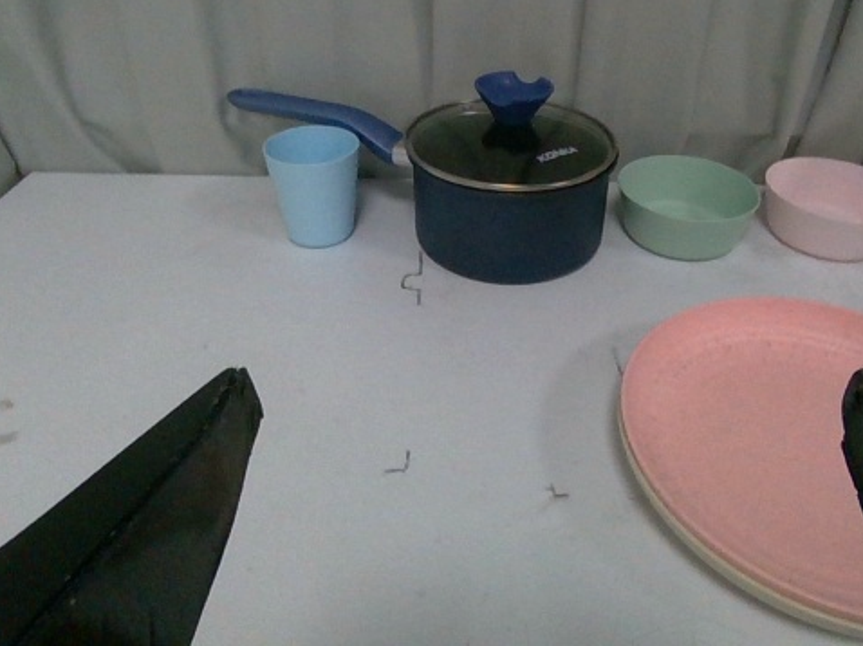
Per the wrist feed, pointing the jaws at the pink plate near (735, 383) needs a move down.
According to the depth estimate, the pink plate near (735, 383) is 454 mm from the camera.
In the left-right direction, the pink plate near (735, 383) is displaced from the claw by 160 mm to the right.
